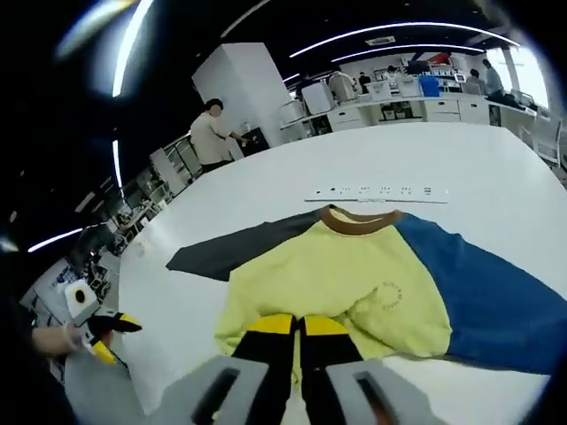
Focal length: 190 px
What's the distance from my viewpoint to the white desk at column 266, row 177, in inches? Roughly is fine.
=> 26 inches
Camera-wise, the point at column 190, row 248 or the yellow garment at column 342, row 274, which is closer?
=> the yellow garment at column 342, row 274
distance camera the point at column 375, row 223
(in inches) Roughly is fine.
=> 10 inches
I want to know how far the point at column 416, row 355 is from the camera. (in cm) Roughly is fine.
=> 10 centimeters
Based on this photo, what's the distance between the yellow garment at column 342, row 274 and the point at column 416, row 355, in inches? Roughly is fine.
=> 5 inches
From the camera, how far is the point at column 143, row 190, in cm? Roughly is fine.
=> 420 centimeters
